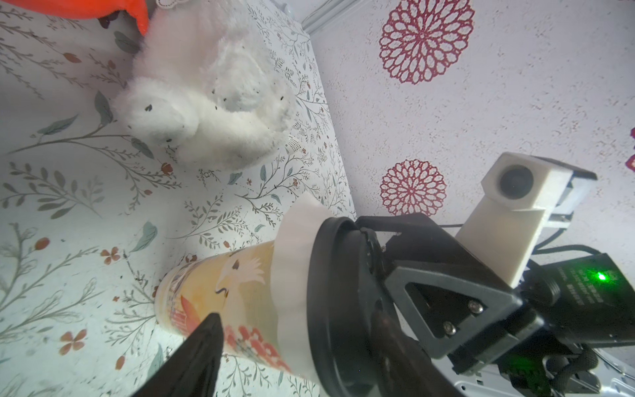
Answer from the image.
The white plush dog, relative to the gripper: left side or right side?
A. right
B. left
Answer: B
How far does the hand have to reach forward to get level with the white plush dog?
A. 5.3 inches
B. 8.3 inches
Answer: A
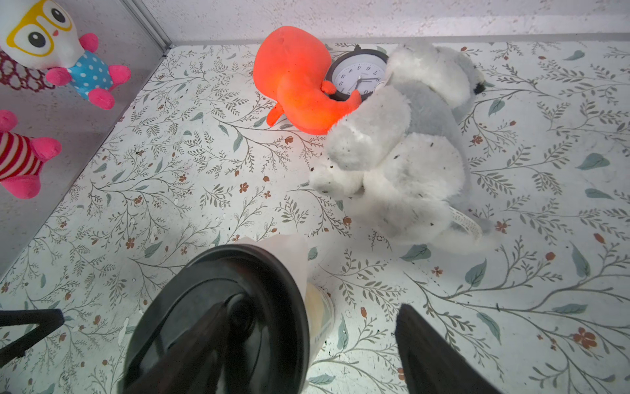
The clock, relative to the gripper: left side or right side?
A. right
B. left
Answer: A
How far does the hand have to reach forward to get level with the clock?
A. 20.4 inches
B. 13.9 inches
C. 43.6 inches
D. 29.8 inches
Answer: B
